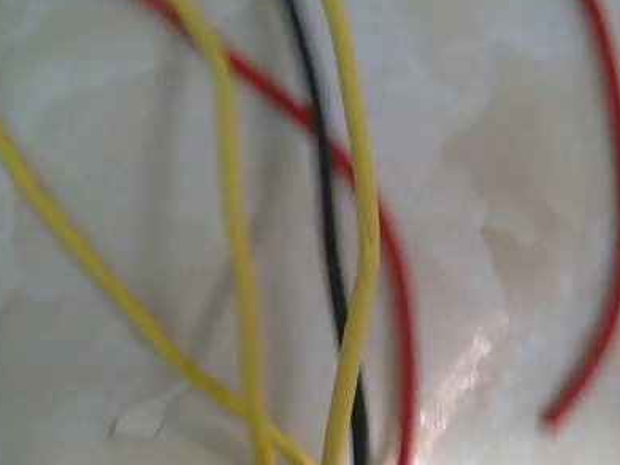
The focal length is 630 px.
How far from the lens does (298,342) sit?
115 mm

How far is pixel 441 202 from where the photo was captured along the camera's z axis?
0.123 m

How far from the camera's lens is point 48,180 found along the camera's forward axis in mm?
108

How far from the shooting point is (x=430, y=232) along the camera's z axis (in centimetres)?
12.2

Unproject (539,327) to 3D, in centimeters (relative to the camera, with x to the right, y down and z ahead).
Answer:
(4.7, 2.0, 12.6)

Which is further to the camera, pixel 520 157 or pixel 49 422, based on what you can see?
pixel 520 157

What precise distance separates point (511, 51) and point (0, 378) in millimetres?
114

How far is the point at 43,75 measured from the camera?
10.9cm

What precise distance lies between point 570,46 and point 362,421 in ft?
0.288

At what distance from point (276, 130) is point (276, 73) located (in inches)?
0.41

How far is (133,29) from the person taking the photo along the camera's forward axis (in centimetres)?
11.3

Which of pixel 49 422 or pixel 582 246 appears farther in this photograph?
pixel 582 246

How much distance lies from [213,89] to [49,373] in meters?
0.057

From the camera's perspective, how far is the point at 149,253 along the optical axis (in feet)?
0.361

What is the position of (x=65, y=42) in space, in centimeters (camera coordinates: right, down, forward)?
(-4.2, -3.2, 11.0)

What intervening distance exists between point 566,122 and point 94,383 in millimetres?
106

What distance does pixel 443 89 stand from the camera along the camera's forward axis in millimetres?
125

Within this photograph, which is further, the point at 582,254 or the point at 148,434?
the point at 582,254

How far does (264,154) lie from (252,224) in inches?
0.51

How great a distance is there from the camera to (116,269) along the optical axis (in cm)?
10.9

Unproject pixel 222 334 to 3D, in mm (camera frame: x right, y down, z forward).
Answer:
(-16, 18, 112)
